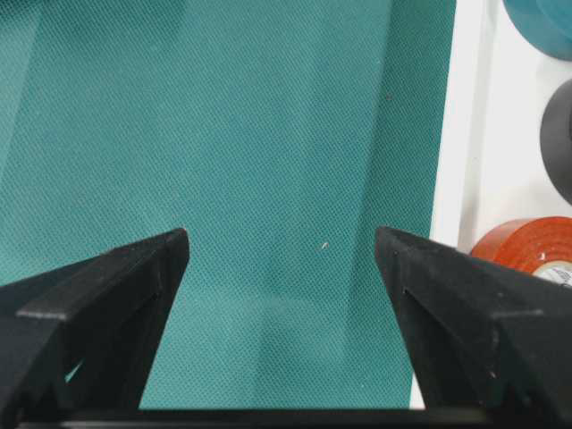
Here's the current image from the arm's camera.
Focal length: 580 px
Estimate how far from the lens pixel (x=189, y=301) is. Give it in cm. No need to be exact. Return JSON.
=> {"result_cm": 23}
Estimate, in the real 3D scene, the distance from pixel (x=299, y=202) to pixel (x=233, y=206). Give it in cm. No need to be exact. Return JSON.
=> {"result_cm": 3}
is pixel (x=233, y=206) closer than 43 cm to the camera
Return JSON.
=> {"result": true}
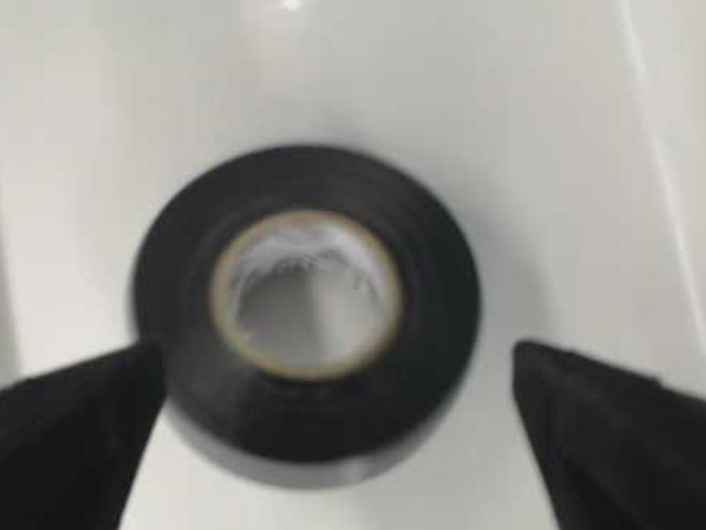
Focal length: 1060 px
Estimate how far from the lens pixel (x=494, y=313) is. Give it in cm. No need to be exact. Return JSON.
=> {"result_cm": 25}
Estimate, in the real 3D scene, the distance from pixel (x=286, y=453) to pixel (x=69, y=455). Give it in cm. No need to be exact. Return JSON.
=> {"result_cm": 10}
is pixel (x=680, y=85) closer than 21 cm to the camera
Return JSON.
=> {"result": false}
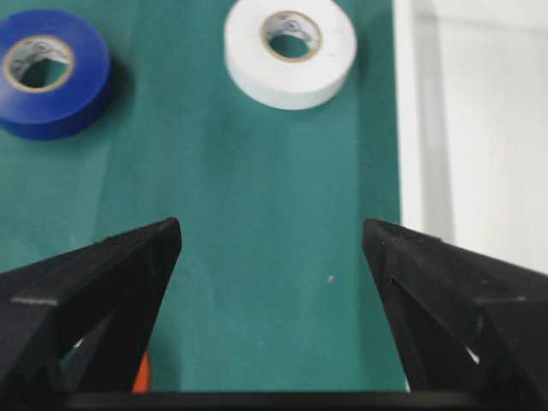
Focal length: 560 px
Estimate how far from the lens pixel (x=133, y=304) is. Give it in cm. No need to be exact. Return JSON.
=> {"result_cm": 13}
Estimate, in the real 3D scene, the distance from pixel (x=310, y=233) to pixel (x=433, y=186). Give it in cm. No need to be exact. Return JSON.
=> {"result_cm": 8}
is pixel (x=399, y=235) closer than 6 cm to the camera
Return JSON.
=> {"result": false}
